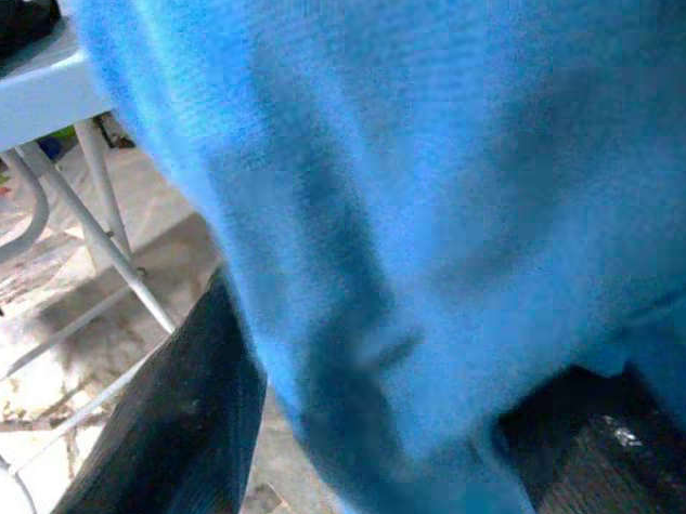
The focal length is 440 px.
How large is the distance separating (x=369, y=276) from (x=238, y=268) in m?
0.018

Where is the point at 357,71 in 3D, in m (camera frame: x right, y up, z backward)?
(0.002, 0.023, -0.055)

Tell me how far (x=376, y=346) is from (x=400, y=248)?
1.7cm

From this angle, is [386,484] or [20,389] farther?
[20,389]

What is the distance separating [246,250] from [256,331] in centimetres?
1.2

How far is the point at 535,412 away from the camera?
6.6 cm

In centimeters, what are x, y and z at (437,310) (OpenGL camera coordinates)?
(1.3, -0.7, -6.2)

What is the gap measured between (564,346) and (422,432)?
0.027 m

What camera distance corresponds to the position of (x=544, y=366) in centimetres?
6.3

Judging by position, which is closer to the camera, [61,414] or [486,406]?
[486,406]

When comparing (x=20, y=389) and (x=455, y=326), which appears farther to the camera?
(x=20, y=389)

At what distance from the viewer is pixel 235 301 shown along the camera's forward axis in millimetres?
78

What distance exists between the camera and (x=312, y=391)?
70 millimetres

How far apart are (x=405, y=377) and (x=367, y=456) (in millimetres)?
20

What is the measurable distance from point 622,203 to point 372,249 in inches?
1.32

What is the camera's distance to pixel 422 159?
5.7 centimetres

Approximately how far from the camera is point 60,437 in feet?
2.644

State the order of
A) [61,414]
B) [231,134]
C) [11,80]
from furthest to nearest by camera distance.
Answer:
[61,414] → [11,80] → [231,134]

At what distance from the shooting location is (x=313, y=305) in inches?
2.45

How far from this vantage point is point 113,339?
96.7cm

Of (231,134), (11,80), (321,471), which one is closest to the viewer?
(231,134)

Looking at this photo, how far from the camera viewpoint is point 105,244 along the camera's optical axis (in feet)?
2.574

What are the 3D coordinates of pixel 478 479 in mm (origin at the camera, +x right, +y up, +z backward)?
(25, -41, -80)
